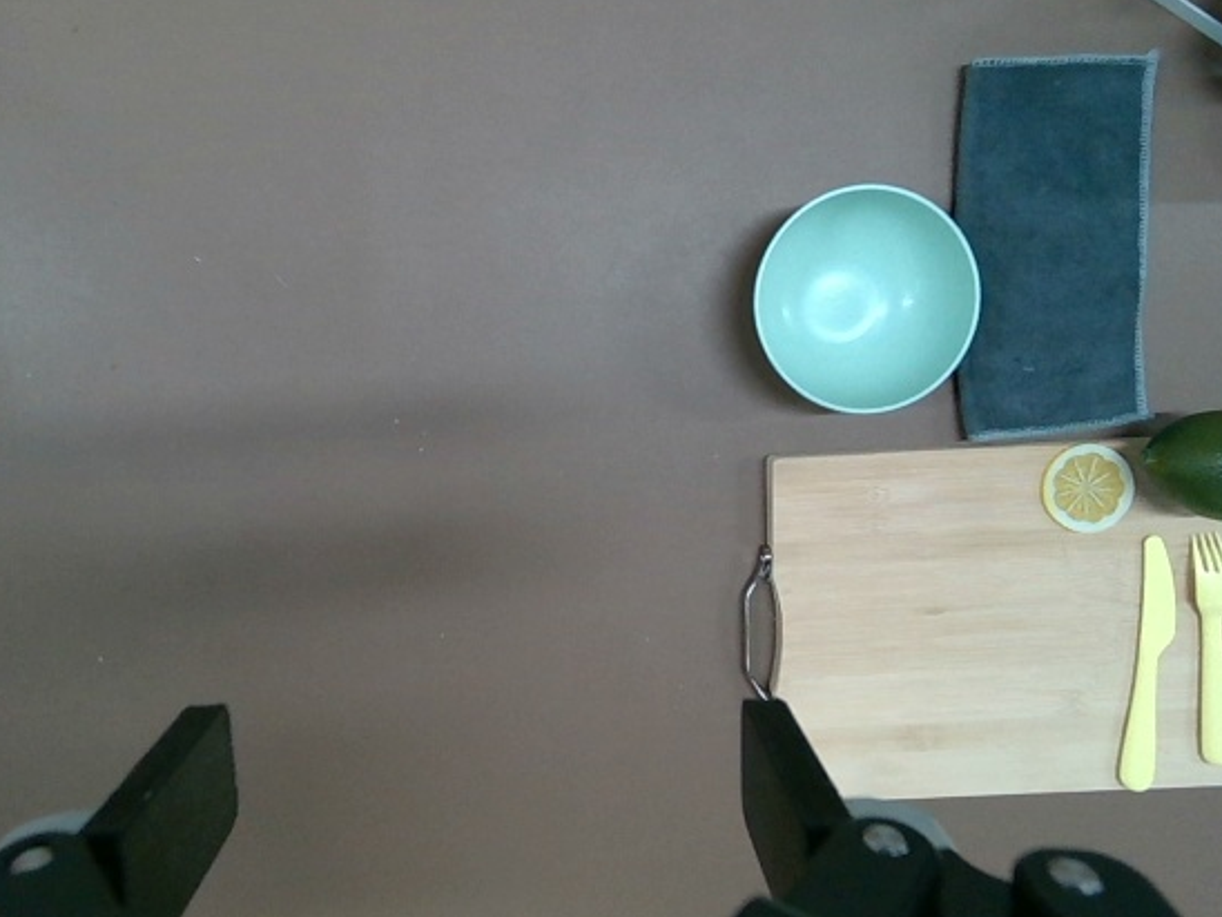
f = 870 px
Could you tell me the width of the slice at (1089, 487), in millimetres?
about 59 mm
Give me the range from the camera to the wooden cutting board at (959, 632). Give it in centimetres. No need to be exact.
about 56 cm
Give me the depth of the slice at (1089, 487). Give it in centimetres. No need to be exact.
about 55 cm
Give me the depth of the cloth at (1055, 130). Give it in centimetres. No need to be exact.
about 54 cm
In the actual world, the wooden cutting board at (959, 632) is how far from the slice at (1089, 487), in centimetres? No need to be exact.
about 12 cm
